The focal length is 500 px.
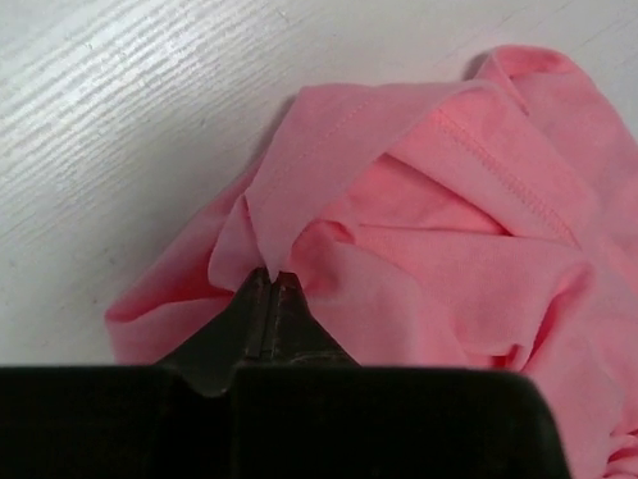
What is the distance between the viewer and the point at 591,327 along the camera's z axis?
181mm

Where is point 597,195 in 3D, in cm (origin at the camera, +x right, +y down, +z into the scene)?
(10.6, -1.7, 19.5)

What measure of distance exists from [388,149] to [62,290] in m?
0.113

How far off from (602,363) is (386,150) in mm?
116

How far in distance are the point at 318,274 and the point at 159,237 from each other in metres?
0.055

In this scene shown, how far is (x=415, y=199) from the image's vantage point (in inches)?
6.63

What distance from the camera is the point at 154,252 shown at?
0.537 ft

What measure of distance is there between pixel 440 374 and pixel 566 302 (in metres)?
0.159

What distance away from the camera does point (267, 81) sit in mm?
163

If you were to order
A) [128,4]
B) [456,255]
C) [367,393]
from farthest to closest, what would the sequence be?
[456,255] > [128,4] > [367,393]

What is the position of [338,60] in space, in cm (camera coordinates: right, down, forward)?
(0.7, -6.0, 16.9)

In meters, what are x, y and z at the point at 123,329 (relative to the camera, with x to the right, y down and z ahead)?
(-0.061, 0.028, 0.154)

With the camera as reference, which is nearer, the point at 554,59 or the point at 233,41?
the point at 233,41

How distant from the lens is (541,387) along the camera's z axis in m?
0.170

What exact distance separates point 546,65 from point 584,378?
0.110 meters

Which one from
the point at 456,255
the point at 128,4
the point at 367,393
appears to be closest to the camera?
the point at 367,393

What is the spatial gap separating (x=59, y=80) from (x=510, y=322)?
0.158 metres

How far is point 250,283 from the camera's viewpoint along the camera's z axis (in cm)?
13.0

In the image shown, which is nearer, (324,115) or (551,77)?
(324,115)

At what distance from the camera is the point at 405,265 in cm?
16.3

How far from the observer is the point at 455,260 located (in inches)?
6.52

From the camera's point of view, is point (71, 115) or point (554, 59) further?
point (554, 59)

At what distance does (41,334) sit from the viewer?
0.158 m
